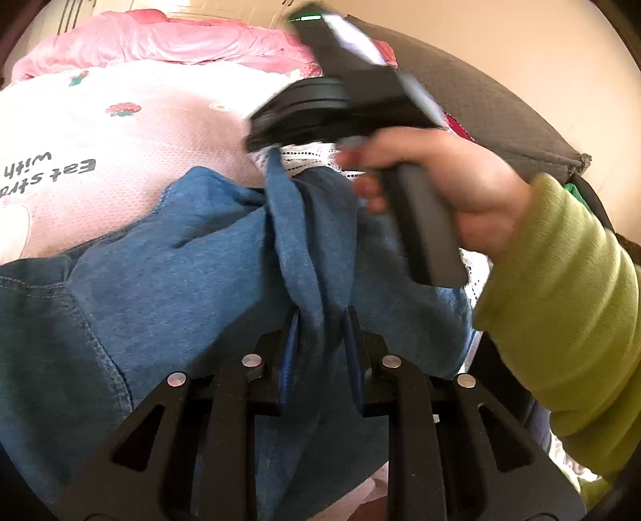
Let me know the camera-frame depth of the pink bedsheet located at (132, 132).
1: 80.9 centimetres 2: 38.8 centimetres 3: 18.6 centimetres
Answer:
3
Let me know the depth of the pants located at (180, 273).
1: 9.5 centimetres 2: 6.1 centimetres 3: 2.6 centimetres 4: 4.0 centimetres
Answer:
1
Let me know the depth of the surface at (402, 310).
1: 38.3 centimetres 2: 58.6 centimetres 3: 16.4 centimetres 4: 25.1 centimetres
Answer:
3
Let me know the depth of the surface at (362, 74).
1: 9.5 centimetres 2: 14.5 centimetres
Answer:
1
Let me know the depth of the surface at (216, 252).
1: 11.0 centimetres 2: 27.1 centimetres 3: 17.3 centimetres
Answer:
1
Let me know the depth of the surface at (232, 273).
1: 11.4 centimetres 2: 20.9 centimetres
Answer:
1
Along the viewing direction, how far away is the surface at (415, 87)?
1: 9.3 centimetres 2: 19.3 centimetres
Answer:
1
